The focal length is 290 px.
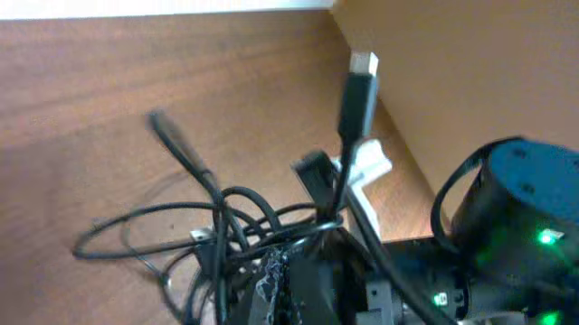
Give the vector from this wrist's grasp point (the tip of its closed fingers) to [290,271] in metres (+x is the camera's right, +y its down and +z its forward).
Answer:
(0.001, -0.005, -0.018)

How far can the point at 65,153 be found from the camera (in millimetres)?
326

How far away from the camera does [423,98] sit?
79.2cm

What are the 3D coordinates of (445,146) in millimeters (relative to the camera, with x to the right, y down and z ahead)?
(429, -45, 807)

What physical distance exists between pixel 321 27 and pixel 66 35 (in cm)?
60.2

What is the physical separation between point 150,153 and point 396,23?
690 mm

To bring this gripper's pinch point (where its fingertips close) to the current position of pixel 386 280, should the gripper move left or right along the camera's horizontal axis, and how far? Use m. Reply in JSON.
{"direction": "right", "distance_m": 0.055}

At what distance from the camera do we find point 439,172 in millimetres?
848

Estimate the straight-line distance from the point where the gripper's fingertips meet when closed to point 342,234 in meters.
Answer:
0.107

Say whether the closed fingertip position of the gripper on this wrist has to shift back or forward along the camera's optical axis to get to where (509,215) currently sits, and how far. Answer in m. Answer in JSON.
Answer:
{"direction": "forward", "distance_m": 0.046}

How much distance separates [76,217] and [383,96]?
783 mm

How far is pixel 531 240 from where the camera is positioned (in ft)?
0.462

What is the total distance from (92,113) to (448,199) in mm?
876

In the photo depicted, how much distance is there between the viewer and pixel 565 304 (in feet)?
0.542

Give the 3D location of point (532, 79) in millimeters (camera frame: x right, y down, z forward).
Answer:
(529, -182, 634)

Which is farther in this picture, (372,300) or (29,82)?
(29,82)

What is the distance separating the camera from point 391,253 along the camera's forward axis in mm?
194

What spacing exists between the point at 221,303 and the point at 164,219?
22.3 cm

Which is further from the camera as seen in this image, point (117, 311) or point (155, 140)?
point (155, 140)

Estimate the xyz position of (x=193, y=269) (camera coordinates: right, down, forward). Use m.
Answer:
(-0.123, 0.135, 0.371)

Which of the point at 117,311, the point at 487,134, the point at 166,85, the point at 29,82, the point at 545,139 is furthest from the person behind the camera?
the point at 487,134

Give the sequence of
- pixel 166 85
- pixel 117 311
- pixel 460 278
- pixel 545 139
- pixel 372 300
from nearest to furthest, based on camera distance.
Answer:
pixel 372 300 < pixel 460 278 < pixel 117 311 < pixel 166 85 < pixel 545 139

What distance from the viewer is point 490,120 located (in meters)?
0.715

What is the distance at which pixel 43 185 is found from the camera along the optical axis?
304 millimetres

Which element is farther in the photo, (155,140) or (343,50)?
(343,50)

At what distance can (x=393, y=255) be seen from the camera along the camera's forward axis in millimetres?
191

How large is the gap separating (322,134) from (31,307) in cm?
51.8
